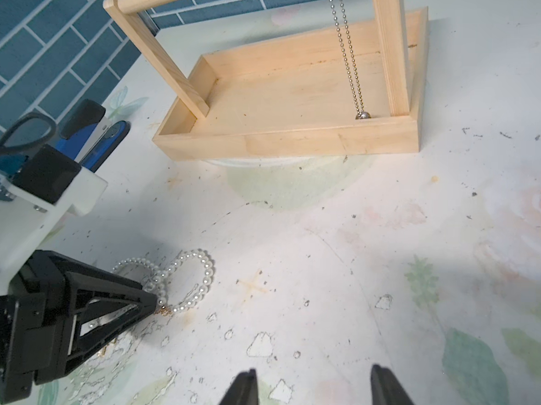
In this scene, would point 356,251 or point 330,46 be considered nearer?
point 356,251

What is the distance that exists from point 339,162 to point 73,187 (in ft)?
0.714

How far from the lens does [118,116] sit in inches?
21.89

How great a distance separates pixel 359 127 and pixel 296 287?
0.141 meters

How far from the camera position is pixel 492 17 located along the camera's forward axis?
0.313m

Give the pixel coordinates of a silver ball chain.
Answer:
[347,26]

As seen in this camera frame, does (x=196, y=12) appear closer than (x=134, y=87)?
No

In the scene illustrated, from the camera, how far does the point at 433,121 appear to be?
0.911ft

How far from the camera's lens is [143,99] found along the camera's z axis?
551 mm

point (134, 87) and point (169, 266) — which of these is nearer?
point (169, 266)

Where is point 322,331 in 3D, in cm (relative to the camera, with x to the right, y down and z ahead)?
(4.0, 9.0, 22.7)

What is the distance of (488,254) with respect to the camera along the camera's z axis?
0.202 m

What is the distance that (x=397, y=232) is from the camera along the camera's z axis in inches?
9.43

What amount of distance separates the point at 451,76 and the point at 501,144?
0.313 ft

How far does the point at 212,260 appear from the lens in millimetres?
308

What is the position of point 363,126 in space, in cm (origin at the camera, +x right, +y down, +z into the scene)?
(8.4, -6.2, 26.6)

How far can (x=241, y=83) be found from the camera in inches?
17.54

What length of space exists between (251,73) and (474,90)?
0.935 feet
